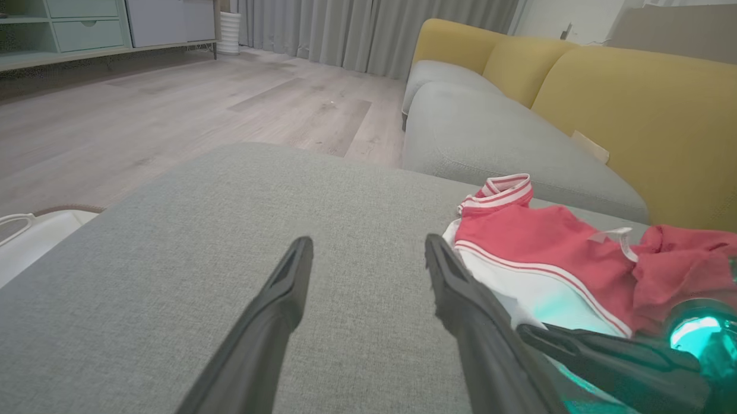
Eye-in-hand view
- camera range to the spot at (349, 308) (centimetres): 21.7
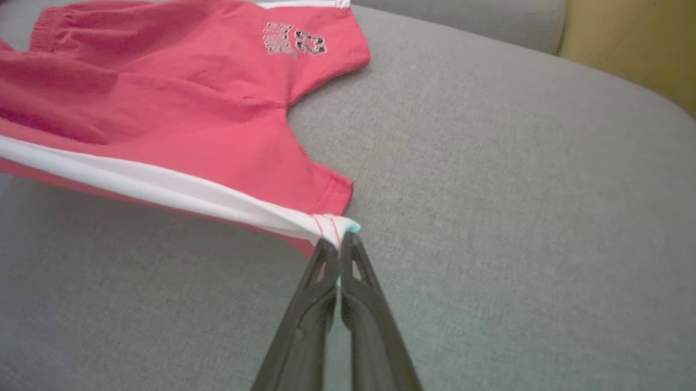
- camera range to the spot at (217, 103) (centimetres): 25.1
